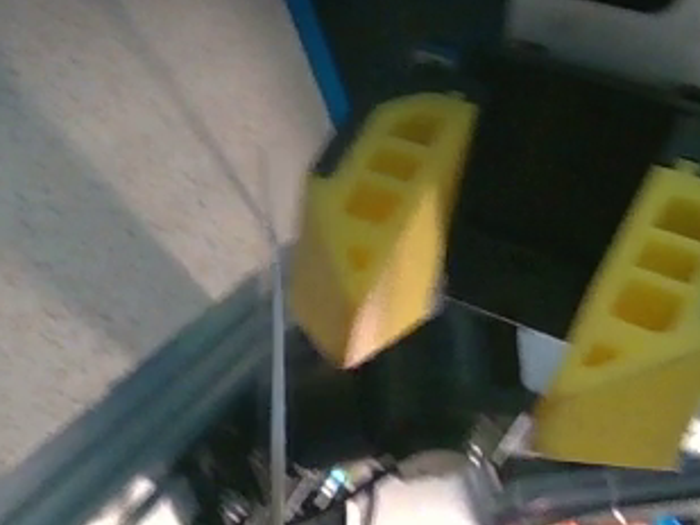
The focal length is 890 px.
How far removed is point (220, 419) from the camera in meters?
0.47

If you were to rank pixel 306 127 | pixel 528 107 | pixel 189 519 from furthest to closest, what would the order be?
pixel 306 127 > pixel 189 519 > pixel 528 107

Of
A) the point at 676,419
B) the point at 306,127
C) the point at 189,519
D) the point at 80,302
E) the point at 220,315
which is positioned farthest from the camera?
the point at 306,127

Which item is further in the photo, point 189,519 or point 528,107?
point 189,519

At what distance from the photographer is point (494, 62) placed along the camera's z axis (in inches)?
8.20

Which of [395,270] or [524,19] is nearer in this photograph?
[395,270]

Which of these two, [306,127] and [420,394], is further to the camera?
[306,127]

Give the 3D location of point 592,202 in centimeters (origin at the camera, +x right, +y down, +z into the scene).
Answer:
(5.6, -1.4, 21.3)

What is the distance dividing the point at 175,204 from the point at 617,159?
328mm

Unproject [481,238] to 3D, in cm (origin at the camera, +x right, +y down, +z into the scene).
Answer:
(3.3, -0.6, 22.9)

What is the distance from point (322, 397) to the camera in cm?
49.1

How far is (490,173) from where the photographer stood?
0.726ft

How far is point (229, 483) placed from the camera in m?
0.46

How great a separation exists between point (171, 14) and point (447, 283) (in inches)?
14.46

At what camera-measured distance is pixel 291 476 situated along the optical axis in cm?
52.0

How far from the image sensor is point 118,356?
1.375 feet

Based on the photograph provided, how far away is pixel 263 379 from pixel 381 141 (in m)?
0.35

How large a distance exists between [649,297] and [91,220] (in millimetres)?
317

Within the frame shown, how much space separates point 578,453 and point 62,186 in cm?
31.7

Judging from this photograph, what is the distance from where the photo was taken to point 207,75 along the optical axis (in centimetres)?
56.1

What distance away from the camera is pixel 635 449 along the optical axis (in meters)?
0.16

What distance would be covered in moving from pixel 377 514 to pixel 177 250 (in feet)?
0.83

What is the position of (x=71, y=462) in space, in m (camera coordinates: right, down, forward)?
(-0.122, 0.088, 0.375)
